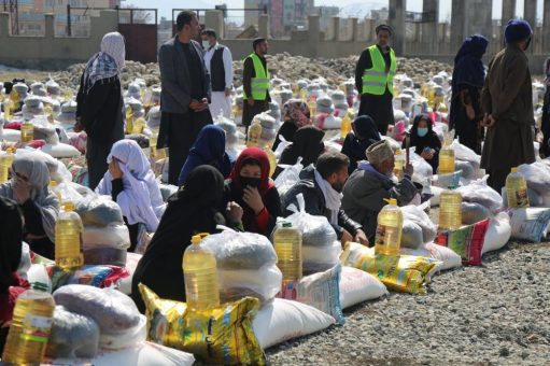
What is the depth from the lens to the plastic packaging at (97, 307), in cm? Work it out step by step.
Edge pixels: (69, 284), (132, 346)
Physical size across the line of sight ≈ 32.8 cm
Size in pixels = √((132 − 69)² + (346 − 284)²) = 88 px
Focal length ≈ 1190 px
Distance from the camera = focal length × physical size / size in pixels = 1190 × 32.8 / 88 = 443.5 cm
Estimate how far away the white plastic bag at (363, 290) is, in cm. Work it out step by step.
Edge pixels: (339, 292), (388, 292)
Physical size across the line of sight ≈ 25.1 cm
Size in pixels = 388 − 339 = 49 px
Distance from the camera = focal length × physical size / size in pixels = 1190 × 25.1 / 49 = 609.6 cm
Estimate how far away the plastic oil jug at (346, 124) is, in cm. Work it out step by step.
Edge pixels: (347, 112), (344, 137)
Physical size across the line of sight ≈ 29.4 cm
Size in pixels = √((347 − 344)² + (137 − 112)²) = 25 px
Distance from the camera = focal length × physical size / size in pixels = 1190 × 29.4 / 25 = 1399.4 cm
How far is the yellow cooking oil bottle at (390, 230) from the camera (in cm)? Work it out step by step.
Edge pixels: (392, 197), (387, 255)
Physical size across the line of sight ≈ 31.9 cm
Size in pixels = √((392 − 387)² + (255 − 197)²) = 58 px
Distance from the camera = focal length × physical size / size in pixels = 1190 × 31.9 / 58 = 654.5 cm
